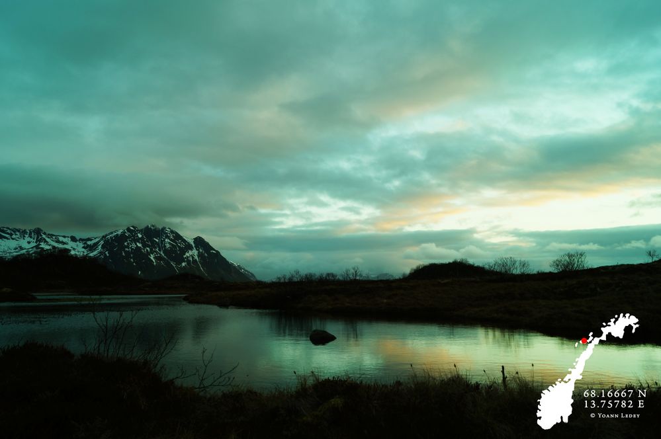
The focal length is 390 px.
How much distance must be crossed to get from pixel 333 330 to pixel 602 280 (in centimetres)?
4495

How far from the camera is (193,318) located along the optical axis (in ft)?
188

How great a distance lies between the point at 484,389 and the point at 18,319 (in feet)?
186

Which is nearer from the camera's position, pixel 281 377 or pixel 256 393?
pixel 256 393

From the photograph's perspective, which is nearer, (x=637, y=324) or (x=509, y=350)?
(x=509, y=350)

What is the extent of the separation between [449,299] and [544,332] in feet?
90.3

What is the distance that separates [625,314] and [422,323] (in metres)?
20.8

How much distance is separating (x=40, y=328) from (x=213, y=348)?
70.2 feet

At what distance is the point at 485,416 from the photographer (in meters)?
10.2

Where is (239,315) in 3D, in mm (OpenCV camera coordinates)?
(-14953, 15658, 64438)

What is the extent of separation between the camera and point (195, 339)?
3612 cm

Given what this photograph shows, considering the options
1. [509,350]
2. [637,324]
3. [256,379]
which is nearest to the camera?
[256,379]

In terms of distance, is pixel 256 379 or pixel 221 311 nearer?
pixel 256 379

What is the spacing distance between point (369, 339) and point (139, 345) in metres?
19.3

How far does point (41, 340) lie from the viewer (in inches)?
1227

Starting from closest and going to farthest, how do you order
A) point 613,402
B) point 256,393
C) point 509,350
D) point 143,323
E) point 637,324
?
point 613,402 < point 256,393 < point 509,350 < point 637,324 < point 143,323

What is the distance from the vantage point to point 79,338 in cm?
3369

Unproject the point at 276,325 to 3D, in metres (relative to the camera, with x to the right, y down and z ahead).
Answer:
(-6.64, 12.99, 48.12)

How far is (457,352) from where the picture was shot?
94.7 ft

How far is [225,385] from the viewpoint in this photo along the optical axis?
18.8 m

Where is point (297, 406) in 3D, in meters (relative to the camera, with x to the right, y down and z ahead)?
(-0.97, 5.48, 11.54)

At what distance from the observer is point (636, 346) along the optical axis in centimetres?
3070

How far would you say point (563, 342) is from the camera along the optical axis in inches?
1287
